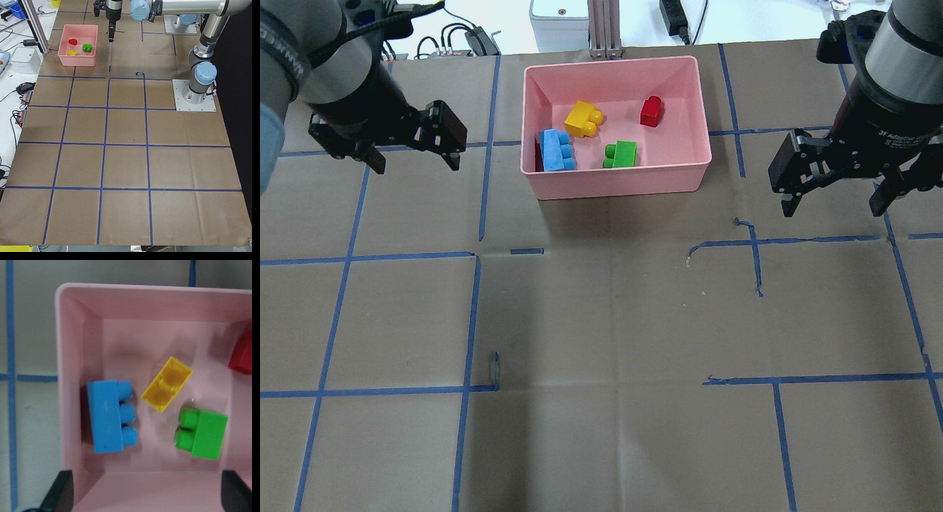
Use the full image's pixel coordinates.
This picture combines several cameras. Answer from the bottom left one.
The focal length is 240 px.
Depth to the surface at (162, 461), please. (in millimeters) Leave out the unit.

398

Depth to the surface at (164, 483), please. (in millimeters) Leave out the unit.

366

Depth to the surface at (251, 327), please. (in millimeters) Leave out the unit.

385

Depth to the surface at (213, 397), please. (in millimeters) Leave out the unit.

391

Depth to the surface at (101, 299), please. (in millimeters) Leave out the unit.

302

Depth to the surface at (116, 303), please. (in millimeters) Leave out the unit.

313

